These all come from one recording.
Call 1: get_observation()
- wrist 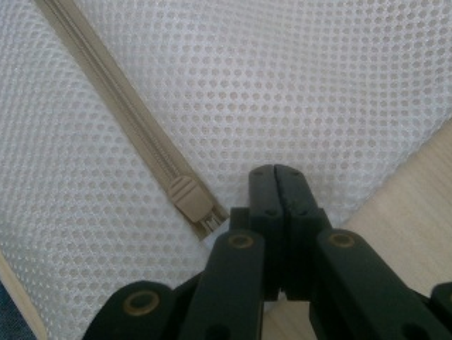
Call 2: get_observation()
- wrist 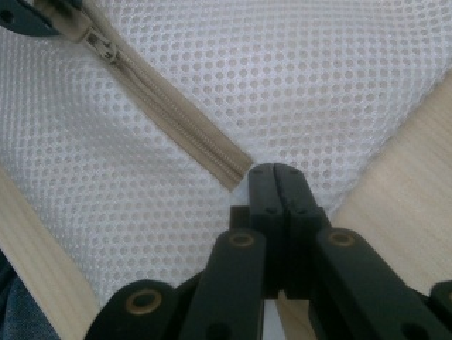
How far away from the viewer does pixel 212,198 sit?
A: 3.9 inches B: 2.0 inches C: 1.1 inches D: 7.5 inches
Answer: A
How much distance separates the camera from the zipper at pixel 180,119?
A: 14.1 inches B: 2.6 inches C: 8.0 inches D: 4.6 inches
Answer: D
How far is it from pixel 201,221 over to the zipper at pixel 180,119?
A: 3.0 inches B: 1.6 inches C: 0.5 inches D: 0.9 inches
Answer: B
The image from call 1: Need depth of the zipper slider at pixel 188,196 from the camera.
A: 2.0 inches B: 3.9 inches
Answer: B
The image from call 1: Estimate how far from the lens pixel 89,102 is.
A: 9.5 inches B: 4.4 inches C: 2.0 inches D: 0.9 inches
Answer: B
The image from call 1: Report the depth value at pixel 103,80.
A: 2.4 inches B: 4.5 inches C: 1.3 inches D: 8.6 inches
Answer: B
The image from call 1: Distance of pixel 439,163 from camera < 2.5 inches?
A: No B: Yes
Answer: A
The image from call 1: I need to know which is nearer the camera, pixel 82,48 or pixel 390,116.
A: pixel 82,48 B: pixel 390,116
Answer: B
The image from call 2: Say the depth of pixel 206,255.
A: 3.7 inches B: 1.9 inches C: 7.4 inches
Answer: A
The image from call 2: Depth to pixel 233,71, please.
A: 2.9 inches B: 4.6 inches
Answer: B
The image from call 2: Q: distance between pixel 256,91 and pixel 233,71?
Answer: 0.5 inches
